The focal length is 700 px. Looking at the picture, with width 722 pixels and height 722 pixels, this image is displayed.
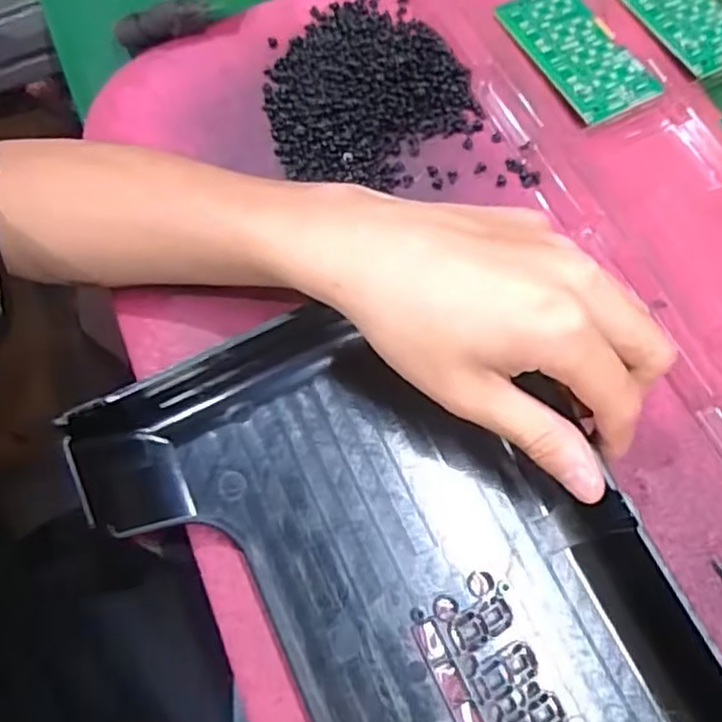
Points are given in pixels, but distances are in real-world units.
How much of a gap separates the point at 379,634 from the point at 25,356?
2.411ft

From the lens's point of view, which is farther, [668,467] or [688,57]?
[688,57]

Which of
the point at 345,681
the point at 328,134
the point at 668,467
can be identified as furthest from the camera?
the point at 328,134

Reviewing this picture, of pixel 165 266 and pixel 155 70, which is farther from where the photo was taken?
pixel 155 70

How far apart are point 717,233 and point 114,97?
324mm

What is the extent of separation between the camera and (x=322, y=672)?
288 millimetres

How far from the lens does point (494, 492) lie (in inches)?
12.23

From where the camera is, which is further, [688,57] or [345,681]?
[688,57]

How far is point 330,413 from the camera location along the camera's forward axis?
12.41 inches

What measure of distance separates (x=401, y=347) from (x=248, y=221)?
0.075 meters

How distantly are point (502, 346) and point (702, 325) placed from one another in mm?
150

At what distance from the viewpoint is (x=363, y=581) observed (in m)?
0.299

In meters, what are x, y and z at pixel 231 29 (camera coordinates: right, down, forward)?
(-0.075, -0.191, 0.382)

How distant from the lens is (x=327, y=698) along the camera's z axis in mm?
286

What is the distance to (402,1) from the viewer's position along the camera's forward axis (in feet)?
1.277

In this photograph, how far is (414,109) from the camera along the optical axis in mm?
362

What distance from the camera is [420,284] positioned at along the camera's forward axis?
0.791 feet

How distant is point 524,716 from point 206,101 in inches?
12.83

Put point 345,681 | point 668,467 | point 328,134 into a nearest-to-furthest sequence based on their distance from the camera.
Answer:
point 345,681 → point 668,467 → point 328,134

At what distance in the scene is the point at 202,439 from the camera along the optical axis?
31.1cm

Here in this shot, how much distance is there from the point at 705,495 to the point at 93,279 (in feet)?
0.954

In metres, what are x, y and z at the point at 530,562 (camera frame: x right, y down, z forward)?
(0.070, 0.082, 0.302)

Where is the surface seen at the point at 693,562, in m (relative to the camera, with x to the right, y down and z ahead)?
(0.141, 0.084, 0.312)
